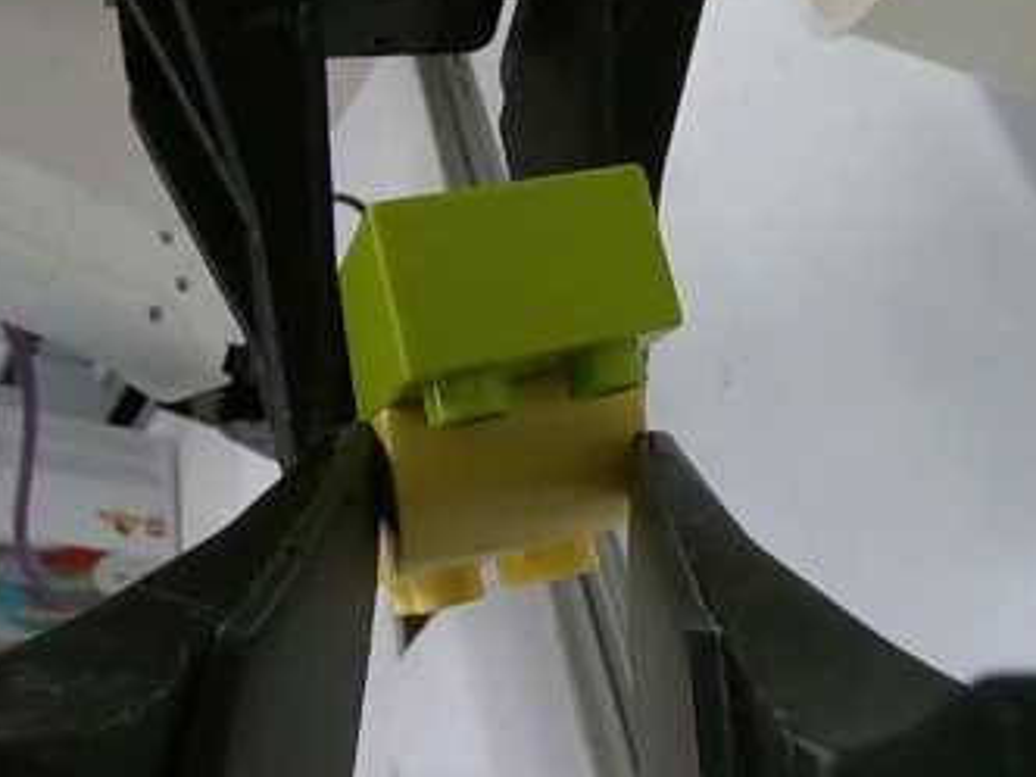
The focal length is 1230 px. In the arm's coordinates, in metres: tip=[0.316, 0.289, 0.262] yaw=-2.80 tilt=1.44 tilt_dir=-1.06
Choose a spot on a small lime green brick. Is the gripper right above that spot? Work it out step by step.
Small lime green brick: at (485, 288)
Going straight down, the gripper lands at: (503, 454)
Offset right in the picture ≈ 0.021 m
Offset up in the picture ≈ 0.008 m
Picture right, in the arm's axes = (cos(yaw), sin(yaw)) = (cos(-2.80), sin(-2.80)) = (-0.942, -0.335)
Picture up, in the arm's axes = (-sin(yaw), cos(yaw)) = (0.335, -0.942)
Move = offset right × picture right + offset up × picture up = 0.021 × (-0.942, -0.335) + 0.008 × (0.335, -0.942) = (-0.017, -0.015) m
Goal = tip + move = (0.316, 0.289) + (-0.017, -0.015) = (0.299, 0.274) m
Length of the move = √((-0.017)² + (-0.015)²) = 0.023 m
Lined up (within 0.02 m)? 0.023 ≥ 0.02, so no
